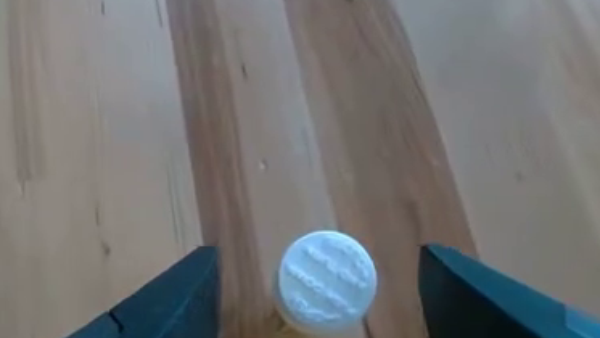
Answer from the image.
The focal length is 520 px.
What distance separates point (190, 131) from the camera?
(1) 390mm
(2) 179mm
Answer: 2
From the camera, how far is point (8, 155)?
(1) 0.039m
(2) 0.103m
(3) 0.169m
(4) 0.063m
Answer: 3
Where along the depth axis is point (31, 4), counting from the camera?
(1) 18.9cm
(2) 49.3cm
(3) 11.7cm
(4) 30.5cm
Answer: 1
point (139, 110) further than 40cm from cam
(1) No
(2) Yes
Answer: 1
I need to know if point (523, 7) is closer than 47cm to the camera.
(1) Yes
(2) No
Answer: 1
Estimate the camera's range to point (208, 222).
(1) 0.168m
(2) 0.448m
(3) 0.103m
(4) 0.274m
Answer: 1
